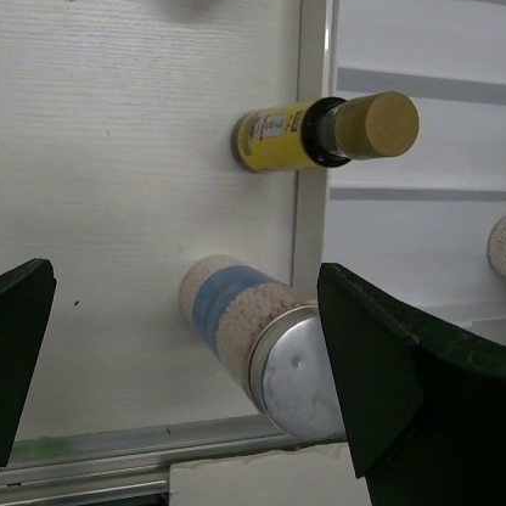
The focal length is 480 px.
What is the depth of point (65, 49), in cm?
30.5
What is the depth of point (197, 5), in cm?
32.5
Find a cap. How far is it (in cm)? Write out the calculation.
Pixel: (291, 377)
Edges: (276, 318), (304, 441)
Size in pixels = √((304 - 276)² + (441 - 318)²) = 126 px
True size ≈ 5.5 cm
Depth = focal length · true size / size in pixels = 480 · 5.5 / 126 = 21.0 cm
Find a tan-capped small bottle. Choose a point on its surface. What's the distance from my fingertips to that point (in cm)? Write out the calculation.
Where the fingertips would meet: pixel (182, 272), depth ≈ 14.9 cm
Tan-capped small bottle: pixel (329, 131), depth ≈ 22.7 cm
Forward = object depth - fingertip depth = 22.7 - 14.9 = 7.8 cm
Right of the fingertips ≈ 6.7 cm
Down from the fingertips ≈ -5.8 cm
Total distance = √(forward² + right² + down²) = √(7.8² + 6.7² + (-5.8)²) = 11.8 cm
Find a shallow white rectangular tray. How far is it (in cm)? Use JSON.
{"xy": [485, 38], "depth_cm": 38.5}
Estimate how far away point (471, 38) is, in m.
0.381
